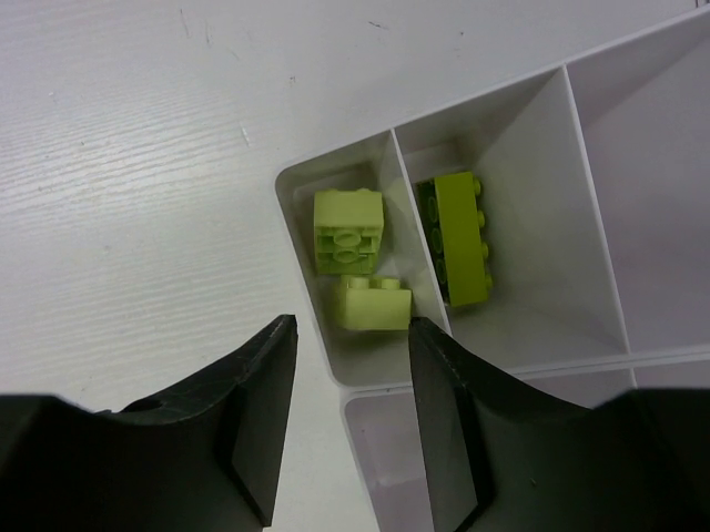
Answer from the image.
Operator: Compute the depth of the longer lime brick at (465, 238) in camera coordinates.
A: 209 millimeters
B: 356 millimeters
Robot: A
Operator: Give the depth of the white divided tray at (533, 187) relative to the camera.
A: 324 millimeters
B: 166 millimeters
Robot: B
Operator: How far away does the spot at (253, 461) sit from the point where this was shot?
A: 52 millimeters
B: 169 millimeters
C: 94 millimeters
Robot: C
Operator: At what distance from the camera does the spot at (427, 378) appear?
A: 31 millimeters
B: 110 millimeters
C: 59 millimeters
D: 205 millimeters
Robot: B
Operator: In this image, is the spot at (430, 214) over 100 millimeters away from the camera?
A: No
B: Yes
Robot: B
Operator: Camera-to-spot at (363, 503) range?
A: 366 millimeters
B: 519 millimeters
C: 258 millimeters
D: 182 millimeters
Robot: C
